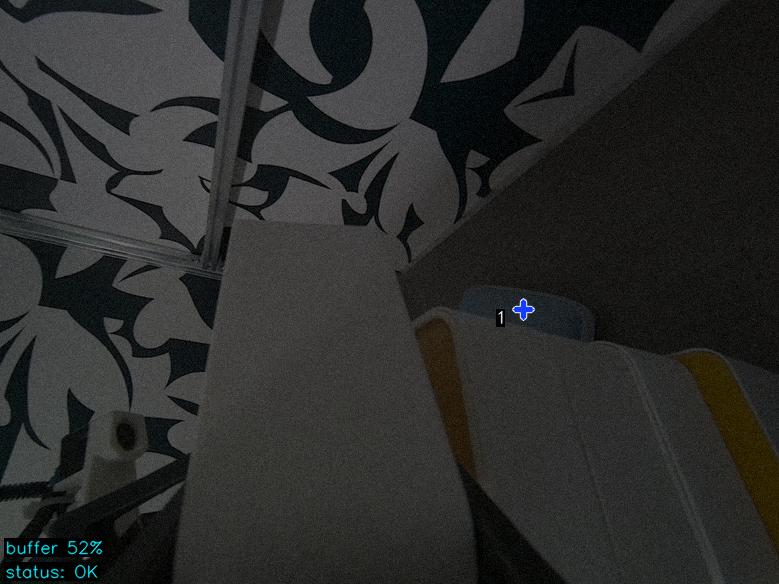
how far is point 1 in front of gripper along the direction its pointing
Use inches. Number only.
11.0
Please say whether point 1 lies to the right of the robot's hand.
Yep
